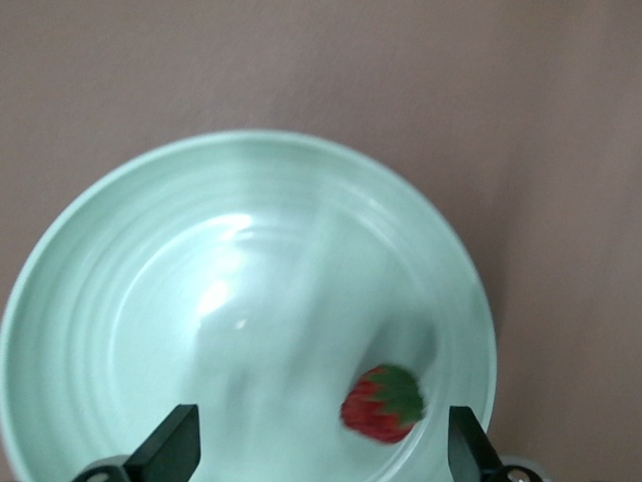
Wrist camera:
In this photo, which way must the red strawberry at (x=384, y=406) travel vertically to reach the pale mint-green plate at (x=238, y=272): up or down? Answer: up
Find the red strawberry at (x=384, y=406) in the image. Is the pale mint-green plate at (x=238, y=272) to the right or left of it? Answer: left
